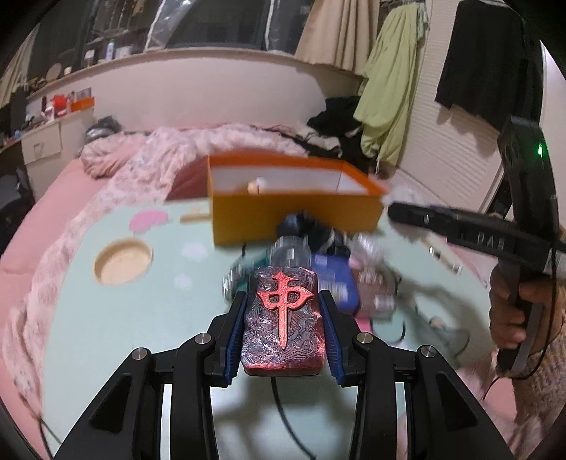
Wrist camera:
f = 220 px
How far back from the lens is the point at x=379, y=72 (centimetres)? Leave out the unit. 80.4
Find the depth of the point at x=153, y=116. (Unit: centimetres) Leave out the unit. 103.9
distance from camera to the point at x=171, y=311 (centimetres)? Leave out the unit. 16.2
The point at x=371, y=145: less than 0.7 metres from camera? nope
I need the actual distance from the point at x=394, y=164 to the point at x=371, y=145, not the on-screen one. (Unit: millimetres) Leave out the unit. 157
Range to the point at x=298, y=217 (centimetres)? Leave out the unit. 21.8
